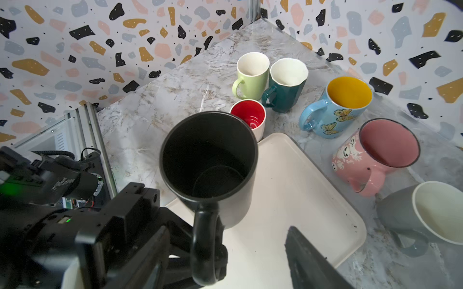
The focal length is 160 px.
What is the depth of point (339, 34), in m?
0.47
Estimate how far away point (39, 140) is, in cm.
52.9
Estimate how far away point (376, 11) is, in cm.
38.2
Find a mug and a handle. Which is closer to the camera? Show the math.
Mug: pixel (381, 148), depth ≈ 31.1 cm
Handle: pixel (201, 253), depth ≈ 11.1 cm
Compare the depths: 11.1 < 31.1
Closer: handle
